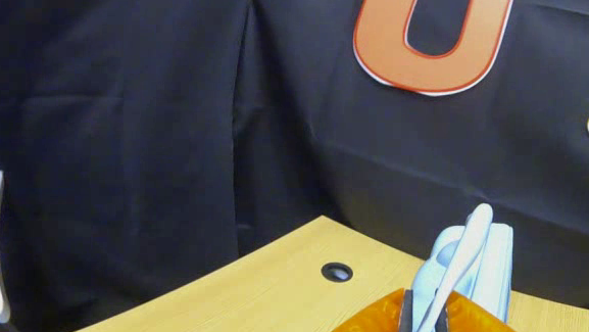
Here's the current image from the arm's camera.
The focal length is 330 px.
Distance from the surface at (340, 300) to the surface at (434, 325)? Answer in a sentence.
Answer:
The distance is about 393 mm.
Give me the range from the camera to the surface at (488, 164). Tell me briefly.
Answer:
Somewhere near 428 mm.
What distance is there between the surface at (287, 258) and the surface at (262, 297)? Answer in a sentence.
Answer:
The distance is about 111 mm.
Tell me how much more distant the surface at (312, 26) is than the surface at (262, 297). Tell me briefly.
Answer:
Looks like 120 mm.
